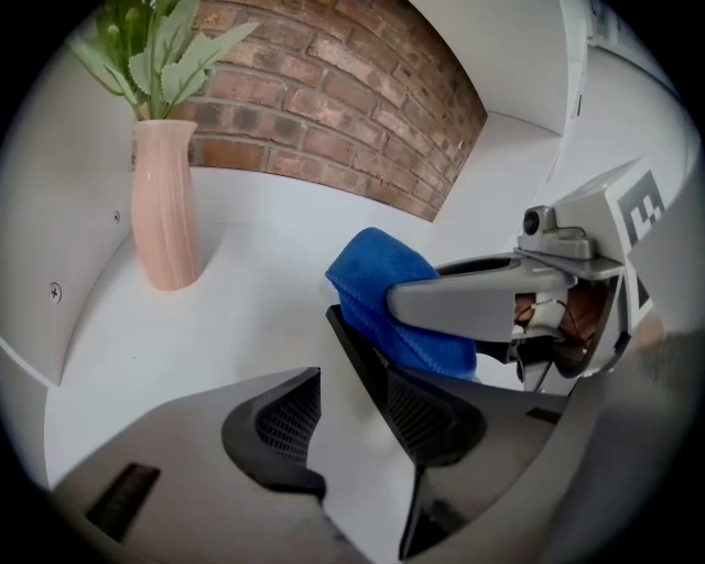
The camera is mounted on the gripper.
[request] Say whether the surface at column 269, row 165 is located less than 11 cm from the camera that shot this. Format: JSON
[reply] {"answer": false}
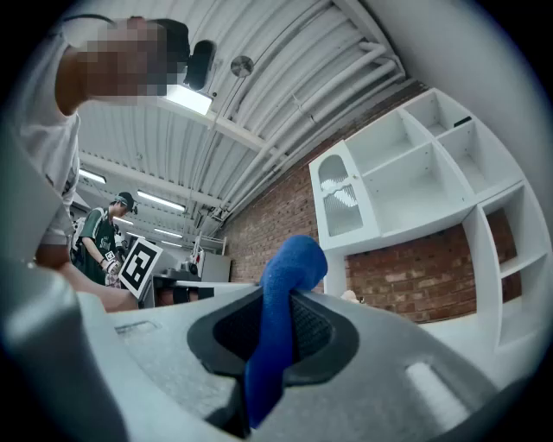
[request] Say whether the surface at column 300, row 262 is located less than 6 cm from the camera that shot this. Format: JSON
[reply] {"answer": false}
